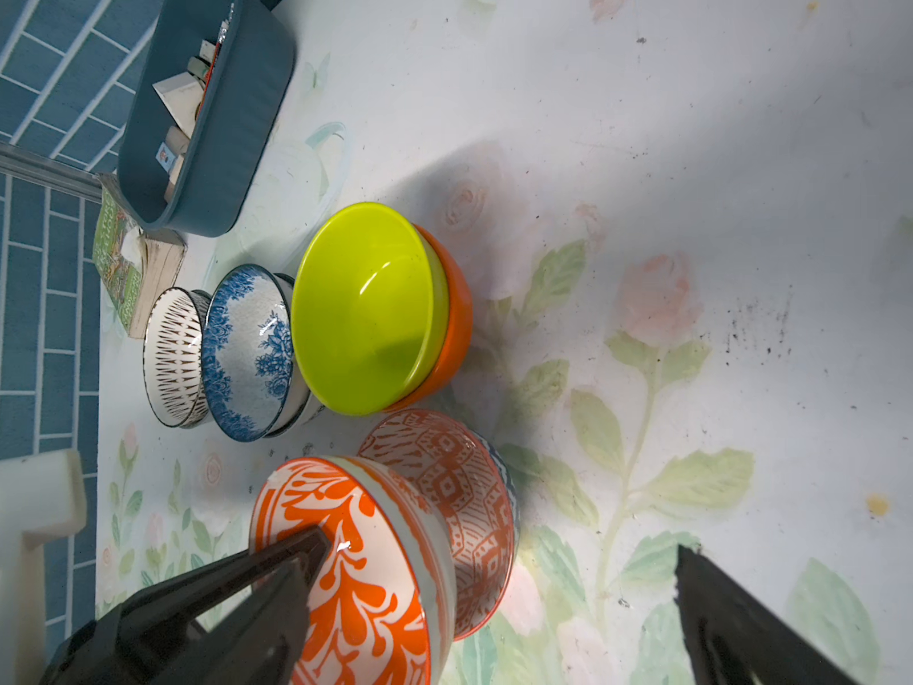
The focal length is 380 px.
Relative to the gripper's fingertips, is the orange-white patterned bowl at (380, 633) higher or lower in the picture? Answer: The orange-white patterned bowl at (380, 633) is lower in the picture.
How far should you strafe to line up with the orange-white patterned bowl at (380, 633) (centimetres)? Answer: I'd say 4.7 cm to the left.
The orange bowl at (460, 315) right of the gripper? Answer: no
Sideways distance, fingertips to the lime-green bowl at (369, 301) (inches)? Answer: That's 3.1 in to the left.
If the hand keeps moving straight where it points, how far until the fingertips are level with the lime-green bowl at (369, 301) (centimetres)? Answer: Roughly 18.4 cm ahead of the tips.
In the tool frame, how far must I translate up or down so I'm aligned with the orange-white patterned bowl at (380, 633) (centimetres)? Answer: Go 9.4 cm down.
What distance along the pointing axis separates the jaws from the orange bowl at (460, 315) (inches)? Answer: About 5.7 in along the axis.
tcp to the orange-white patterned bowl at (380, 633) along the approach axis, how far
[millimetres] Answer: Something like 40 mm.
